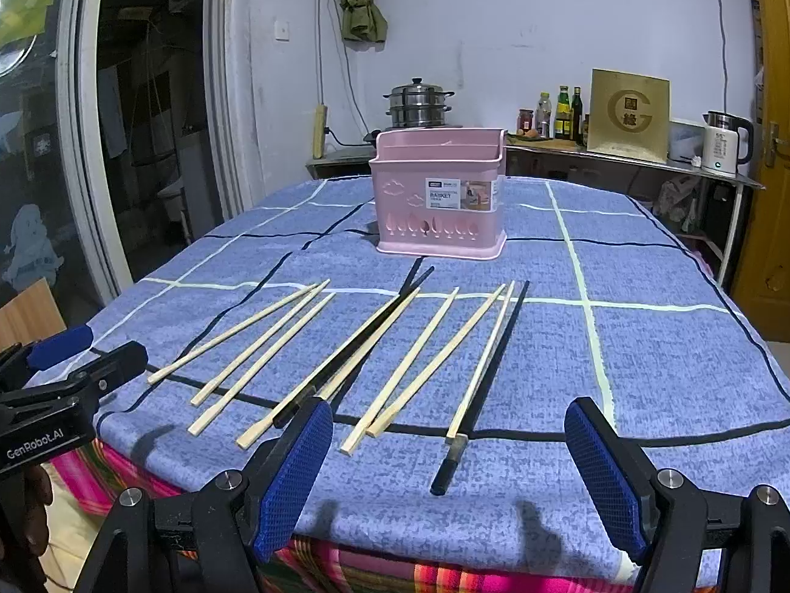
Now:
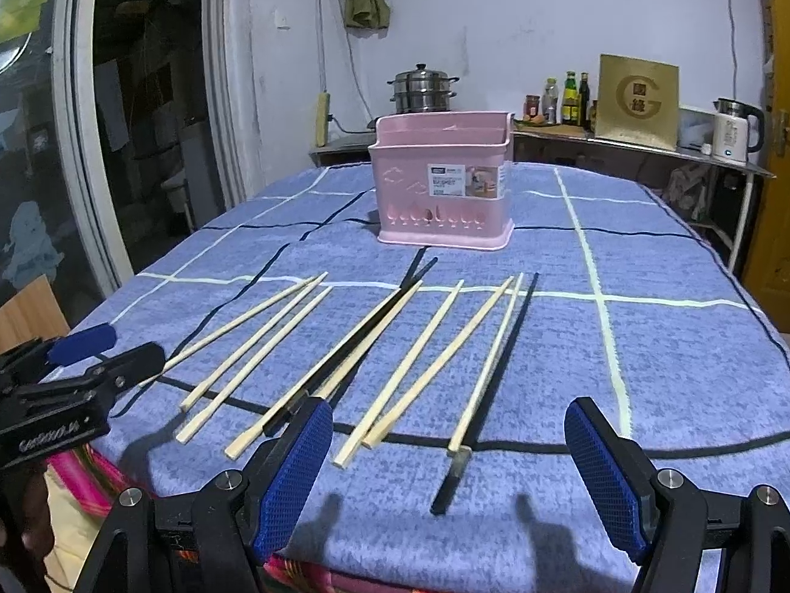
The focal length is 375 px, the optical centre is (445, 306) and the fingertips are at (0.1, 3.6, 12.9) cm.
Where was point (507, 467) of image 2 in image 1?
[501, 452]
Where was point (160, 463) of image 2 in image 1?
[173, 453]
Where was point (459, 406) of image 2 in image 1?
[455, 399]
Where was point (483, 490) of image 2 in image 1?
[479, 472]
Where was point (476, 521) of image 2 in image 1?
[473, 498]
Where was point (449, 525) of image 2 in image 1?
[448, 502]
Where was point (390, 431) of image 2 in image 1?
[392, 421]
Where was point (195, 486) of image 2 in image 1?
[207, 474]
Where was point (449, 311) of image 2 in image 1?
[445, 315]
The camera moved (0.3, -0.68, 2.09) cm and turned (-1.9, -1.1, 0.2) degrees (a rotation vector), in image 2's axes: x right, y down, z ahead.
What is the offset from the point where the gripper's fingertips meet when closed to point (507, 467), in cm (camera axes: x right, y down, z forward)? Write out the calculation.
Match in image 1: (501, 452)
Lens distortion: too large to triangulate
Depth ≈ 16.8 cm
Right of the camera ≈ 3.0 cm
Down from the camera ≈ 7.8 cm
Offset = (right, down, depth) − fingertips = (3.0, 7.8, 16.8) − (0.1, 3.6, 12.9) = (2.9, 4.2, 3.9) cm
Is that point where the fingertips would close? no
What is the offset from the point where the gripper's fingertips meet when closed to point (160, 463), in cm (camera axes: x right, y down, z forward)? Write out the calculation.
Match in image 1: (173, 453)
Lens distortion: too large to triangulate
Depth ≈ 15.2 cm
Right of the camera ≈ -16.3 cm
Down from the camera ≈ 9.0 cm
Offset = (right, down, depth) − fingertips = (-16.3, 9.0, 15.2) − (0.1, 3.6, 12.9) = (-16.4, 5.4, 2.3) cm
Is that point where the fingertips would close? no
